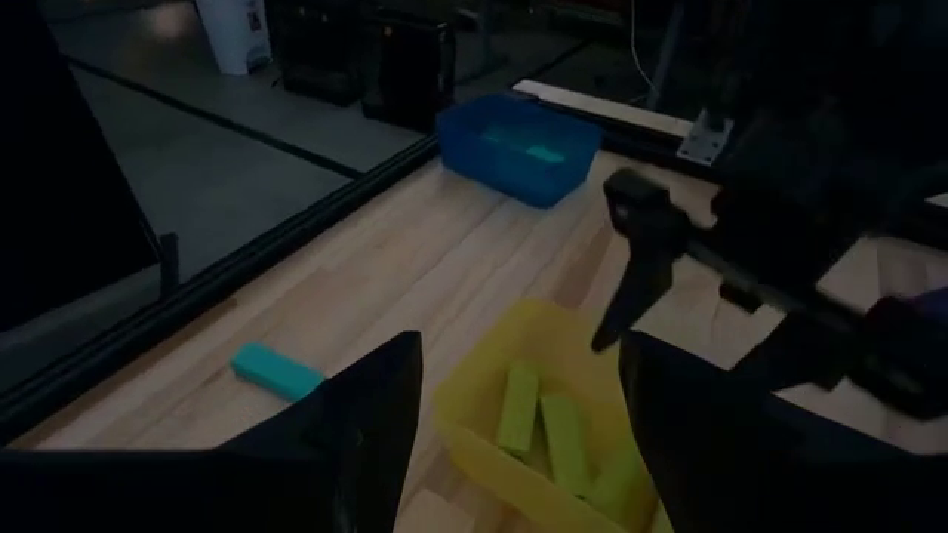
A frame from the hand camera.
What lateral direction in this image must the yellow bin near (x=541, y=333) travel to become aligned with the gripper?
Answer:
left
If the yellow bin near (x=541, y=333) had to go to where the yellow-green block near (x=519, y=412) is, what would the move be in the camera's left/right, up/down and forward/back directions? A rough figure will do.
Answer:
19 mm to the left; 53 mm down; 26 mm back
